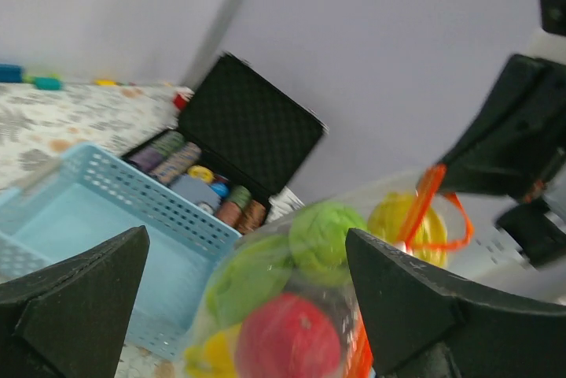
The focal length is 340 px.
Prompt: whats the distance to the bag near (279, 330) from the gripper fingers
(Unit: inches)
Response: roughly 4.6 inches

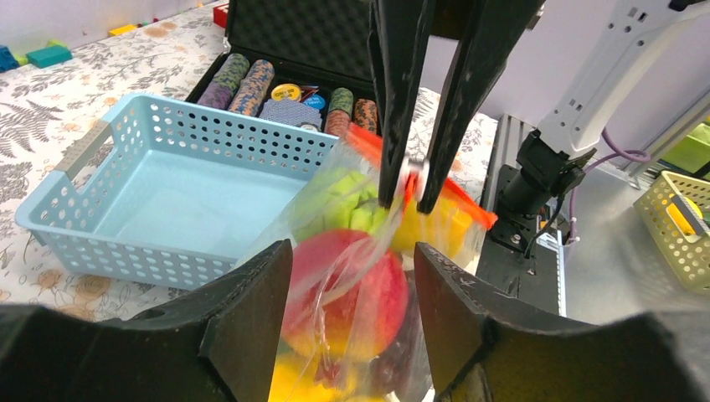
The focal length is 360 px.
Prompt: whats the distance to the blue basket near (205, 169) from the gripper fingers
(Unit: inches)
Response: roughly 15.3 inches

